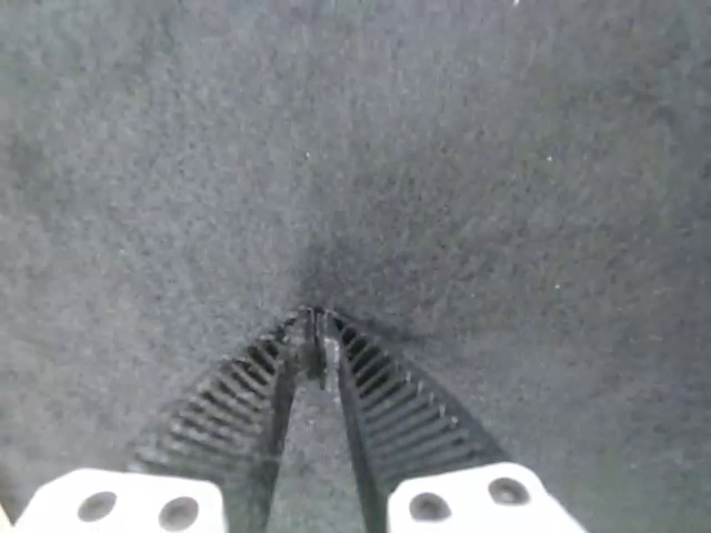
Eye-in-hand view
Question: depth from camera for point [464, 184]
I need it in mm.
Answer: Its depth is about 106 mm.

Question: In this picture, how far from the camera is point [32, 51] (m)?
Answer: The depth is 0.104 m.

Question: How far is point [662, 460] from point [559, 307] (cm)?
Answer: They're about 5.0 cm apart.

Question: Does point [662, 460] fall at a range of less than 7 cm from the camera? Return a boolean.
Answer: False

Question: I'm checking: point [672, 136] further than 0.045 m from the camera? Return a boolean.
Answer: True

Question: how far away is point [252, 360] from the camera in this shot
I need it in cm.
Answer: 10.3 cm or so.

